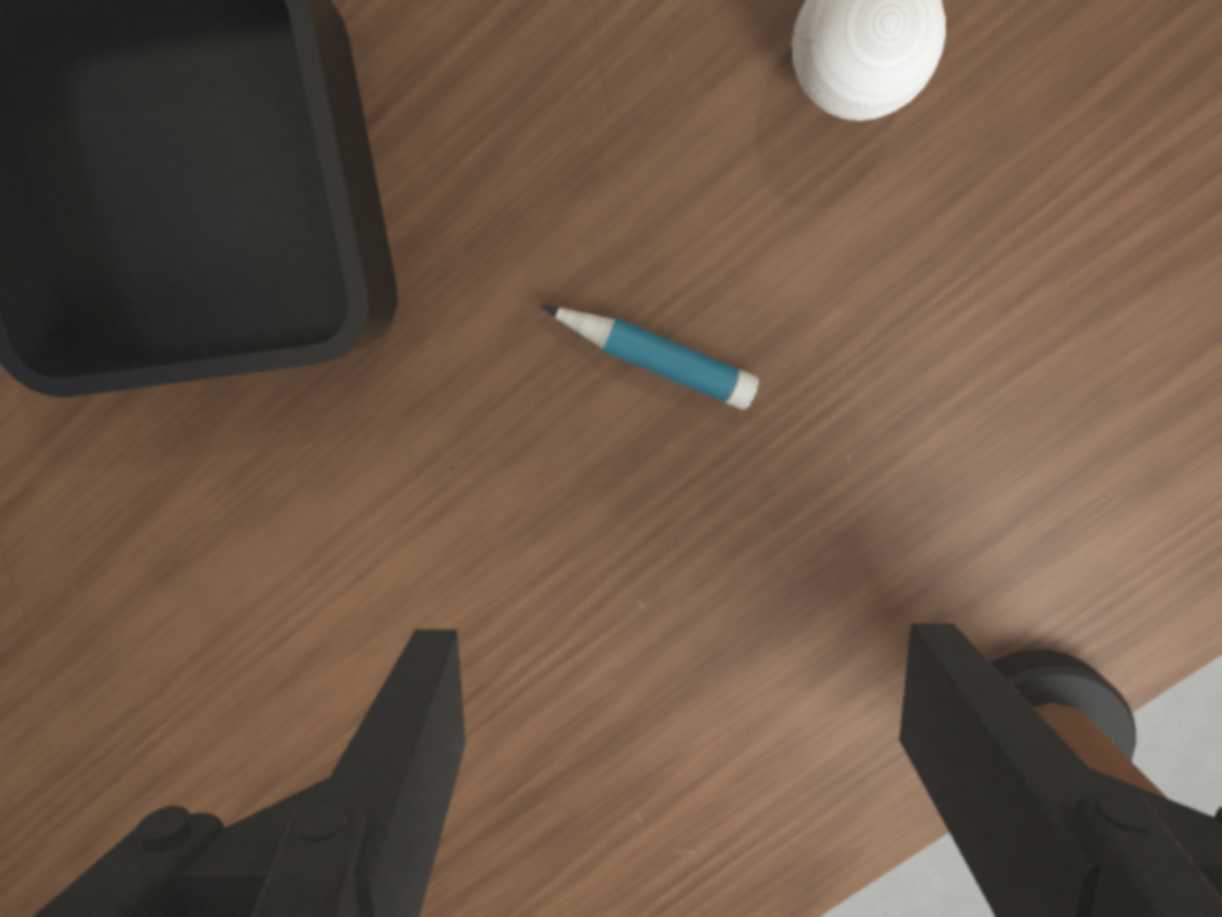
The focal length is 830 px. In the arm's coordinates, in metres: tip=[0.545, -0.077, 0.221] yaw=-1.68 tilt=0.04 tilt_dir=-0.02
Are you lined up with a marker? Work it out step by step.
Marker: at (662, 357)
Spot straight below the gripper: (636, 386)
Gap right in the picture: about 0.011 m
Gap up in the picture: about 0.015 m
Picture right, in the arm's axes = (cos(yaw), sin(yaw)) = (cos(-1.68), sin(-1.68)) = (-0.109, -0.994)
Picture up, in the arm's axes = (-sin(yaw), cos(yaw)) = (0.994, -0.109)
Move = gap right * picture right + gap up * picture up = 0.011 * (-0.109, -0.994) + 0.015 * (0.994, -0.109) = (0.014, -0.013) m
Target = tip + move = (0.545, -0.077) + (0.014, -0.013) = (0.559, -0.090) m
Distance to move = sqrt(0.014^2 + (-0.013)^2) = 0.019 m
Lined up (within 0.02 m)? 0.019 < 0.02, so yes
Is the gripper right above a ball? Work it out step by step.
Ball: at (866, 53)
Spot straight below the gripper: (636, 386)
Gap right in the picture: about 0.082 m
Gap up in the picture: about 0.129 m
Picture right, in the arm's axes = (cos(yaw), sin(yaw)) = (cos(-1.68), sin(-1.68)) = (-0.109, -0.994)
Picture up, in the arm's axes = (-sin(yaw), cos(yaw)) = (0.994, -0.109)
Move = gap right * picture right + gap up * picture up = 0.082 * (-0.109, -0.994) + 0.129 * (0.994, -0.109) = (0.119, -0.096) m
Target = tip + move = (0.545, -0.077) + (0.119, -0.096) = (0.664, -0.173) m
Distance to move = sqrt(0.119^2 + (-0.096)^2) = 0.153 m
Lined up (within 0.02 m)? 0.153 >= 0.02, so no
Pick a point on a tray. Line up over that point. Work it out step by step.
Tray: at (184, 192)
Spot straight below the gripper: (636, 386)
Gap right in the picture: about -0.197 m
Gap up in the picture: about 0.088 m
Picture right, in the arm's axes = (cos(yaw), sin(yaw)) = (cos(-1.68), sin(-1.68)) = (-0.109, -0.994)
Picture up, in the arm's axes = (-sin(yaw), cos(yaw)) = (0.994, -0.109)
Move = gap right * picture right + gap up * picture up = -0.197 * (-0.109, -0.994) + 0.088 * (0.994, -0.109) = (0.109, 0.186) m
Target = tip + move = (0.545, -0.077) + (0.109, 0.186) = (0.654, 0.109) m
Distance to move = sqrt(0.109^2 + 0.186^2) = 0.216 m
Lined up already (within 0.02 m)? 0.216 >= 0.02, so no
